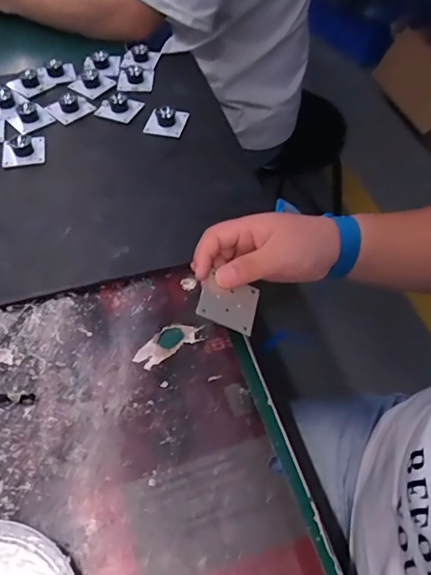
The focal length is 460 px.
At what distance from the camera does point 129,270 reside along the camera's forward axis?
1.329 feet

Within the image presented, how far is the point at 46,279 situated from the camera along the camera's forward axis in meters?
0.395

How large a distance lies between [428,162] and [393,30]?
1325mm

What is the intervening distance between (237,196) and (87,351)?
203 mm

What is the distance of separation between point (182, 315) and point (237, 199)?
0.134m

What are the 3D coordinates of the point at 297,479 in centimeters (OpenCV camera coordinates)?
(5.6, 13.1, 30.6)

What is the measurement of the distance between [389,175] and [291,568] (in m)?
1.216

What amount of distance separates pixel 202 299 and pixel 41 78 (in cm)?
41.1

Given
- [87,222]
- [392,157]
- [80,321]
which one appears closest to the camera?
[80,321]

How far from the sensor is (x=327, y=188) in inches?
49.28

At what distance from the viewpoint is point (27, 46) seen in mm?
729

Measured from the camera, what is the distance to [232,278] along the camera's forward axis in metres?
0.341

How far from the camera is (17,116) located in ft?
1.748

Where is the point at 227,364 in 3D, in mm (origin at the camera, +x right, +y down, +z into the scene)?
(10, 60, 355)

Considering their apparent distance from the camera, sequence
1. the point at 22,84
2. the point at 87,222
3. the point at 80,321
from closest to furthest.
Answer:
the point at 80,321, the point at 87,222, the point at 22,84

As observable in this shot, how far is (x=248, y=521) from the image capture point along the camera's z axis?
28.8 centimetres

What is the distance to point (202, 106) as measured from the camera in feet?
1.778

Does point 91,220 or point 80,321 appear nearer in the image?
point 80,321

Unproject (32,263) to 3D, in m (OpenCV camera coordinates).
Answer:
(-0.160, -0.021, 0.404)

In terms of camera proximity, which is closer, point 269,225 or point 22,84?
point 269,225

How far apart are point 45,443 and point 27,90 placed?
17.20 inches

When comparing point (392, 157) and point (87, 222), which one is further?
point (392, 157)

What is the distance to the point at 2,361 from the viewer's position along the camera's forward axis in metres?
0.357
